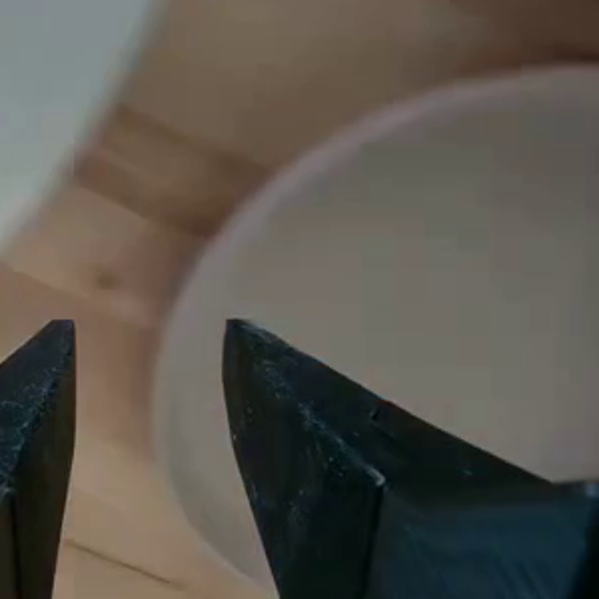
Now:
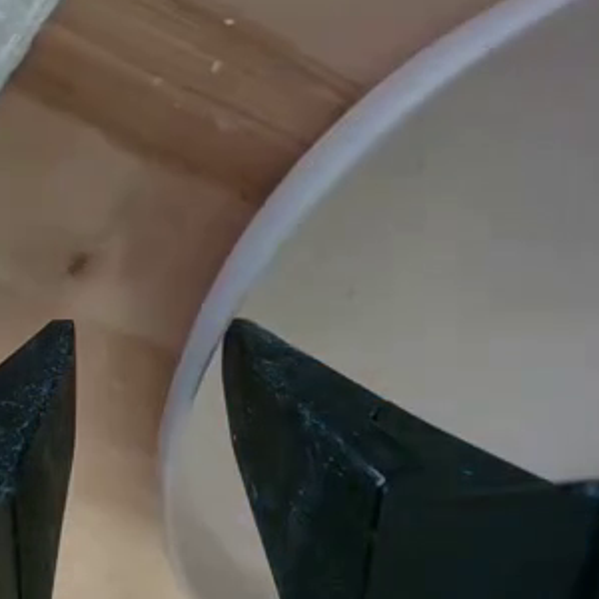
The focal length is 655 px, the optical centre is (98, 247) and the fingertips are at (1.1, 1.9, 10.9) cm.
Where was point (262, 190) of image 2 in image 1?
[209, 229]
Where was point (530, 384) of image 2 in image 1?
[442, 380]
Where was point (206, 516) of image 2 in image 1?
[200, 467]
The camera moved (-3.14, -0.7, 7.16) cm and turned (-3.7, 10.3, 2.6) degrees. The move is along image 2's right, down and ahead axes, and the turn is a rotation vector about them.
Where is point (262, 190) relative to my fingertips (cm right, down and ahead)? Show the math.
In image 1: (209, 229)
Lens distortion: small
Corrected for the turn = (209, 229) rotated by (3.7, -10.3, -2.6) degrees = (89, 185)
Parallax in x = 89 - 262 = -173 px
Pixels from centre = 89 - 98 = -9 px
Depth = (focal length × move right - pixels from centre × move ahead) / parallax = (655 × (-3.14) - (-9) × 7.16) / (-173) = (-2056.7 - (-64.44)) / (-173) = -1992.26 / (-173) = 11.5 cm
Right of the camera = (x - centre x) × depth / focal length = (262 - 98) × 11.5 / 655 = 2.9 cm
Down from the camera = (y - centre y) × depth / focal length = (190 - 247) × 11.5 / 655 = -1.0 cm
Offset = (right, down, depth) - fingertips = (2.9, -1.0, 11.5) - (1.1, 1.9, 10.9) = (1.8, -2.9, 0.6) cm
Would the fingertips close on that exact spot? no
